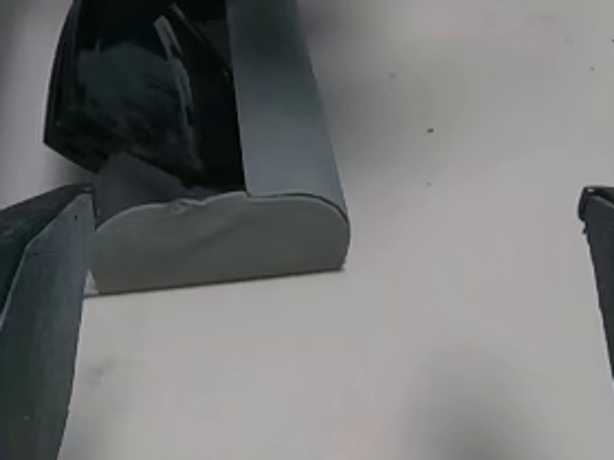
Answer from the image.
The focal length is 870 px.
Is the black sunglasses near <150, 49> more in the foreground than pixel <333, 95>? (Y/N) Y
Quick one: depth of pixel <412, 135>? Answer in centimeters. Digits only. 23.3
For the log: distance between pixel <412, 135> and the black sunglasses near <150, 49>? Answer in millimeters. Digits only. 74
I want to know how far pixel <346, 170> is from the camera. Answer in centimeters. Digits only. 22.4
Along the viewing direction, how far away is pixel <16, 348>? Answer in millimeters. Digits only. 92
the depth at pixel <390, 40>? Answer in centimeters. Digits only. 26.3
